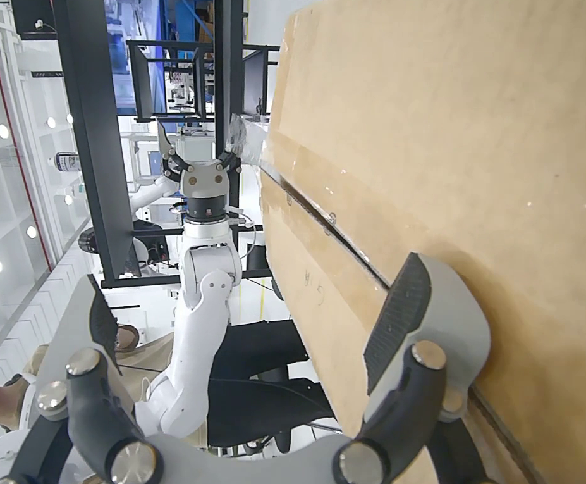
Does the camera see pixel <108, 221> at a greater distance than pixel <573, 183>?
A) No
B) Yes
B) Yes
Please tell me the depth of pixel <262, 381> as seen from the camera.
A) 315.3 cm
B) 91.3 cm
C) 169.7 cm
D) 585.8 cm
B) 91.3 cm
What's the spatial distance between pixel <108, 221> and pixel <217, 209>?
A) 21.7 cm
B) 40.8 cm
B) 40.8 cm
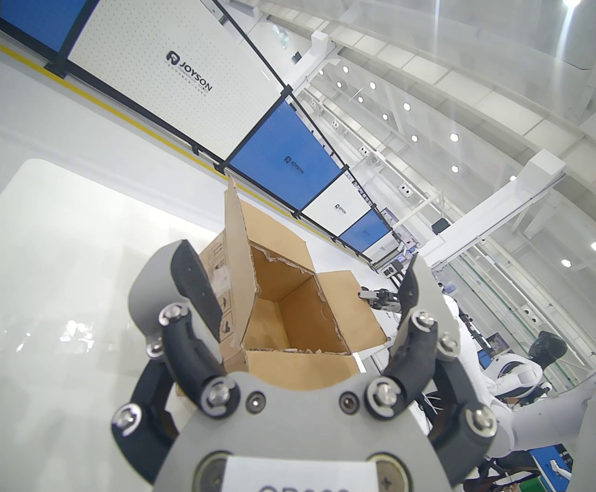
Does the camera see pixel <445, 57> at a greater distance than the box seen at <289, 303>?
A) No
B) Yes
B) Yes
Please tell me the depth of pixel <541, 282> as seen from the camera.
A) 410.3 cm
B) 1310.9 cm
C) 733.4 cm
C) 733.4 cm
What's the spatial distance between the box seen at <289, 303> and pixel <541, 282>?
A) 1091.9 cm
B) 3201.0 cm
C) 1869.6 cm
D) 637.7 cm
A) 1091.9 cm
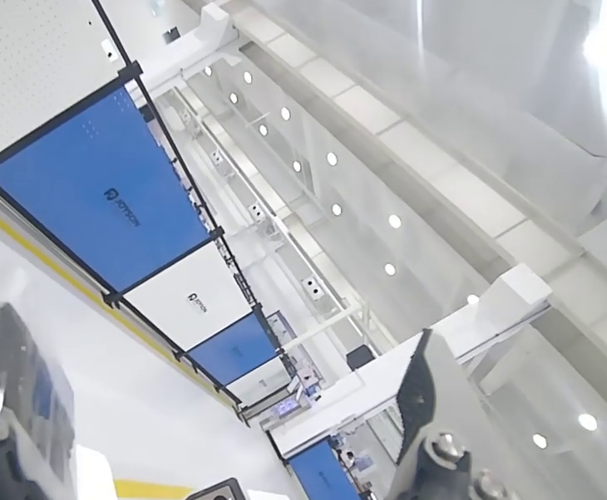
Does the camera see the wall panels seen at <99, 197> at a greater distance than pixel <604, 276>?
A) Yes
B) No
B) No
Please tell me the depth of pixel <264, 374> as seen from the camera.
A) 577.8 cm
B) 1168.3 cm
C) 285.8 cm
A) 577.8 cm
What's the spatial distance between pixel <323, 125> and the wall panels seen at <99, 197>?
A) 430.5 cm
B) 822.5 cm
B) 822.5 cm
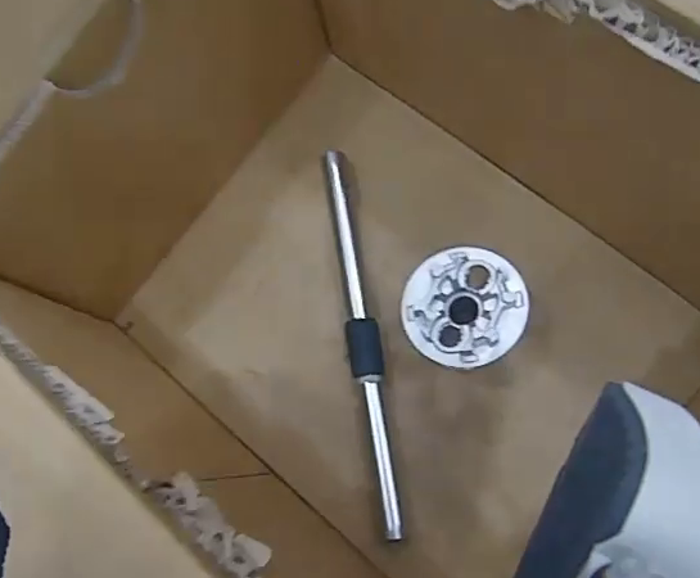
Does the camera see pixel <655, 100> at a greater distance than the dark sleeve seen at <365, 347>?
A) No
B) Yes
A) No
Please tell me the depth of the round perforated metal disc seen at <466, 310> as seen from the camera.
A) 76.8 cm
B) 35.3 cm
B) 35.3 cm
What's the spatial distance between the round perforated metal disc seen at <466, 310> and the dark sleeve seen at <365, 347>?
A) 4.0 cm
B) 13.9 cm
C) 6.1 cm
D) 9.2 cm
C) 6.1 cm
